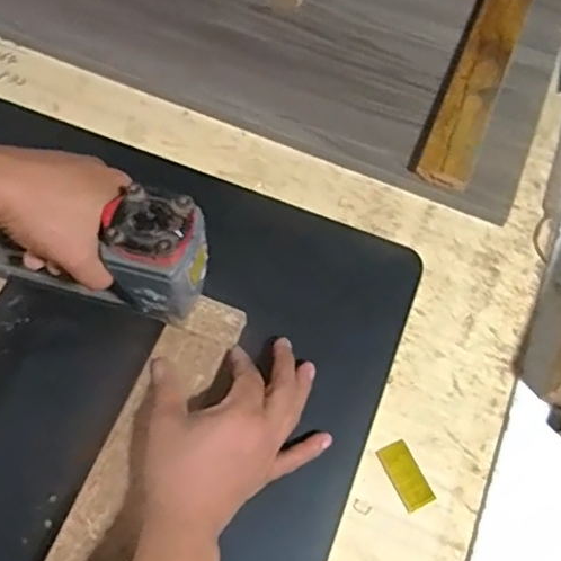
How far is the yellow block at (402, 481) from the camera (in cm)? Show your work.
Edges: (388, 444), (423, 507)
Actual size ≈ 5.4 cm
Apparent size = √((423 − 388)² + (507 − 444)²) = 72 px
Focal length ≈ 640 px
Depth = focal length × actual size / apparent size = 640 × 5.4 / 72 = 48.0 cm
